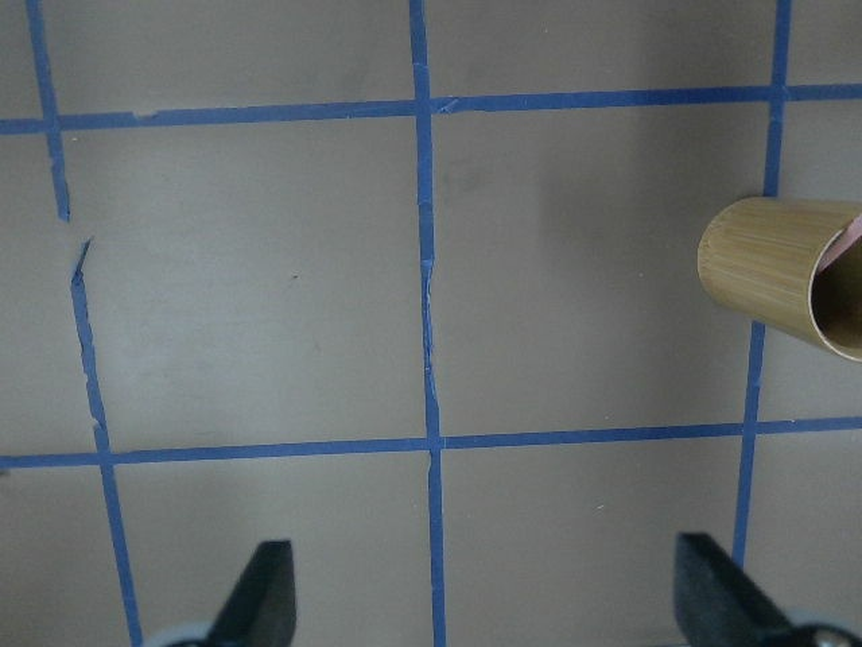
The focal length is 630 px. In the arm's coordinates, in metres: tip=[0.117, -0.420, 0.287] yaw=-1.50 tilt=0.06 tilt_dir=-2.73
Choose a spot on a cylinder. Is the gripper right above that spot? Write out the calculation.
Cylinder: pixel (781, 278)
Going straight down, the gripper lands at: (443, 336)
Offset right in the picture ~ 0.183 m
Offset up in the picture ~ 0.048 m
Picture right, in the arm's axes = (cos(yaw), sin(yaw)) = (cos(-1.50), sin(-1.50)) = (0.071, -0.997)
Picture up, in the arm's axes = (-sin(yaw), cos(yaw)) = (0.997, 0.071)
Move = offset right * picture right + offset up * picture up = 0.183 * (0.071, -0.997) + 0.048 * (0.997, 0.071) = (0.061, -0.179) m
New position = tip + move = (0.117, -0.420) + (0.061, -0.179) = (0.178, -0.599) m
Distance to move = sqrt(0.061**2 + (-0.179)**2) = 0.189 m
Lined up (within 0.02 m)? 0.189 >= 0.02, so no
